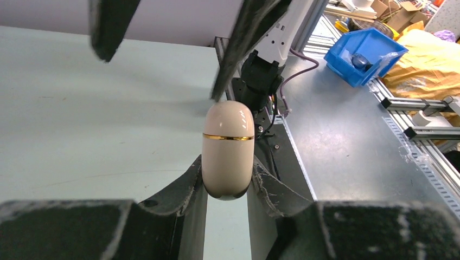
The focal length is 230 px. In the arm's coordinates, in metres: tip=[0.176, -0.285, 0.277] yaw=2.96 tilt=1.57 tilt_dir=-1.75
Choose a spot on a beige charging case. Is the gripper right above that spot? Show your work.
Beige charging case: pixel (228, 146)
Spot straight below the gripper: (194, 256)
Error right in the picture ≈ -0.010 m (as if seen from straight overhead; perspective puts the point's pixel right of the landing spot)
Error up in the picture ≈ -0.027 m (as if seen from straight overhead; perspective puts the point's pixel above the landing spot)
Picture right, in the arm's axes = (cos(yaw), sin(yaw)) = (cos(2.96), sin(2.96)) = (-0.984, 0.181)
Picture up, in the arm's axes = (-sin(yaw), cos(yaw)) = (-0.181, -0.984)
Move = error right * picture right + error up * picture up = -0.010 * (-0.984, 0.181) + (-0.027) * (-0.181, -0.984) = (0.015, 0.025) m
Goal = tip + move = (0.176, -0.285) + (0.015, 0.025) = (0.191, -0.260) m
Distance to move = sqrt(0.015^2 + 0.025^2) = 0.029 m
Lined up (within 0.02 m)? 0.029 >= 0.02, so no
